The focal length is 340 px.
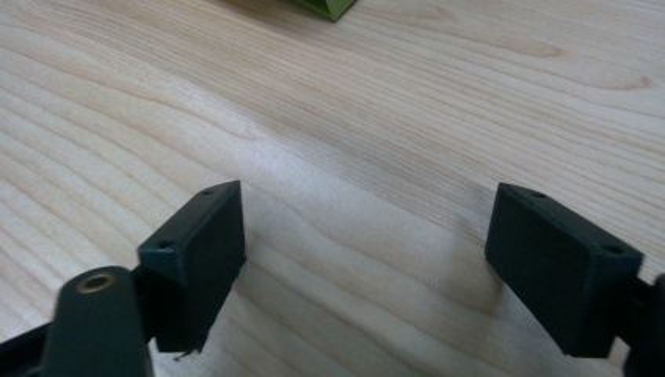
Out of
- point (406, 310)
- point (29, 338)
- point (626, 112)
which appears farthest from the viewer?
point (626, 112)

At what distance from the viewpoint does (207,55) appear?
13.9cm

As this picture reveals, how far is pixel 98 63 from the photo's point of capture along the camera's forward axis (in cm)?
13.7

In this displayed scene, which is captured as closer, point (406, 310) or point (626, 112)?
point (406, 310)

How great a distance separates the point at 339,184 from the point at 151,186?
0.205ft

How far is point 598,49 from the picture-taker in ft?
0.463

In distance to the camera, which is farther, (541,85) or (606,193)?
(541,85)

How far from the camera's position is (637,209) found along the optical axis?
0.109 meters

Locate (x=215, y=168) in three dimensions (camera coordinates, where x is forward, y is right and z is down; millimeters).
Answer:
(116, -39, -7)

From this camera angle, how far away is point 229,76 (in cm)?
13.4

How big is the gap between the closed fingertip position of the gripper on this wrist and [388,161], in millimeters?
21

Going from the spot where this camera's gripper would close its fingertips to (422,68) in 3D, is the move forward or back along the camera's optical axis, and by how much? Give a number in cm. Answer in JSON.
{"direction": "forward", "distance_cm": 2.4}

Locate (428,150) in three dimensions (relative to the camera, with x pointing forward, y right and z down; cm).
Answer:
(11.9, 3.4, -1.4)

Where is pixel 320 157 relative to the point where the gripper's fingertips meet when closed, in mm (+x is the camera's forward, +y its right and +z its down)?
(5, -13, -19)

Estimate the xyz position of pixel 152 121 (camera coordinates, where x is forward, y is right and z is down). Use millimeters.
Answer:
(124, -65, -25)

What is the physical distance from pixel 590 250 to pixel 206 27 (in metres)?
0.155

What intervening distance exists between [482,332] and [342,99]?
89 mm

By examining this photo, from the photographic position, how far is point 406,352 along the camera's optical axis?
90mm

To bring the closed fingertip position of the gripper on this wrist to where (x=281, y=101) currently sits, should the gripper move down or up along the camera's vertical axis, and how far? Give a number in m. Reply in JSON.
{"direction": "up", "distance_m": 0.041}

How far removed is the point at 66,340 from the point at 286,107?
0.097 metres

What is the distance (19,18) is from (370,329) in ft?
0.639

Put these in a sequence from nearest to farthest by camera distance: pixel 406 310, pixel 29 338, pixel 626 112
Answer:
1. pixel 29 338
2. pixel 406 310
3. pixel 626 112

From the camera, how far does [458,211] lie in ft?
0.356

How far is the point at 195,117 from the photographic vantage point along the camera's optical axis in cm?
12.5

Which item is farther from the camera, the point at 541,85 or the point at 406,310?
the point at 541,85

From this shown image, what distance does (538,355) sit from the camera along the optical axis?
90 millimetres

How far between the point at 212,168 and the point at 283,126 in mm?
29
